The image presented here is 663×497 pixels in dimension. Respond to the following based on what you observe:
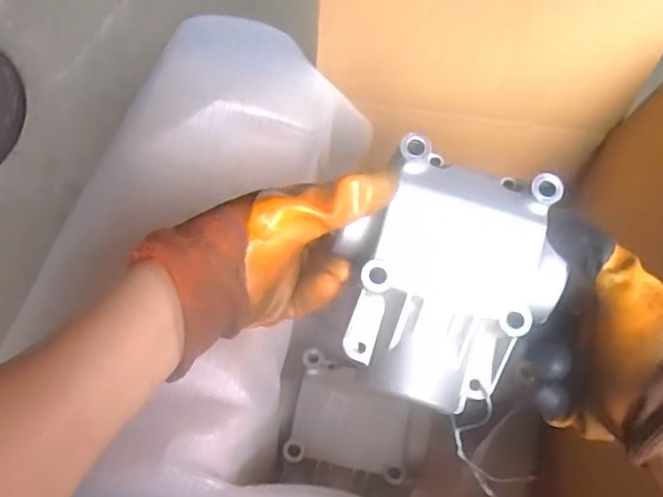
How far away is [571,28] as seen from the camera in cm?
49.9

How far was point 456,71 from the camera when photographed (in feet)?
1.800

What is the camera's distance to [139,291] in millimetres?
313

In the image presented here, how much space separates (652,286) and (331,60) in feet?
1.054

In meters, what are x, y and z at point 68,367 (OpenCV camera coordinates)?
(-0.118, 0.053, 0.284)

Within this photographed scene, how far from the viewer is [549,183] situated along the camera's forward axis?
1.266ft

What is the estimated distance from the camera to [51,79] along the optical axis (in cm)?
121.8

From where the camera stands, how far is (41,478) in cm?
26.8

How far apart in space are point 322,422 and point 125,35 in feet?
3.472

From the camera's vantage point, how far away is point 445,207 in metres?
0.381

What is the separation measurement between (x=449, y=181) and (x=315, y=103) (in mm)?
197

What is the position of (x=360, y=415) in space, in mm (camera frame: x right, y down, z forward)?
(24, 137, 534)

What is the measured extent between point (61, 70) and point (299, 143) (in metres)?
0.901

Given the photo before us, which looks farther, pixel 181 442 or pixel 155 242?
pixel 181 442

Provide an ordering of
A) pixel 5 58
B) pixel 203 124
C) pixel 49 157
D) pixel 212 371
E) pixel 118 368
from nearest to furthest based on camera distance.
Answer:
pixel 118 368 → pixel 212 371 → pixel 203 124 → pixel 49 157 → pixel 5 58

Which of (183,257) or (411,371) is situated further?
(411,371)

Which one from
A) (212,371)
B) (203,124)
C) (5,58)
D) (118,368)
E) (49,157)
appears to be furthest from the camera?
(5,58)

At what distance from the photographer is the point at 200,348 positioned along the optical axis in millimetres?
330

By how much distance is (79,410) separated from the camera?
11.13 inches

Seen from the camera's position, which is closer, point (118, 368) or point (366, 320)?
point (118, 368)

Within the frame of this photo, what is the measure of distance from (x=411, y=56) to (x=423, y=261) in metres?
0.241

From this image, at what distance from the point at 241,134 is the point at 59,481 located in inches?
12.02

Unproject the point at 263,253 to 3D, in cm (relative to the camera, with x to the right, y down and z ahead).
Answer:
(-3.6, 0.3, 34.3)
